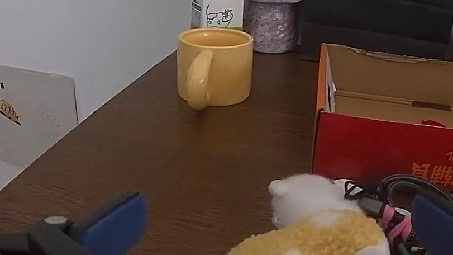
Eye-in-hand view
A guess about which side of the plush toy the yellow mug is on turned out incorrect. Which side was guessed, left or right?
Right

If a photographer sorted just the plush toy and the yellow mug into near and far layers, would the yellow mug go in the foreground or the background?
The background

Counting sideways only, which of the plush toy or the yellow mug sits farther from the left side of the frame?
The plush toy

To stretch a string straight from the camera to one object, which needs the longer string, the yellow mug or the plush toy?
The yellow mug

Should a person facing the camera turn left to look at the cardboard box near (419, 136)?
Yes

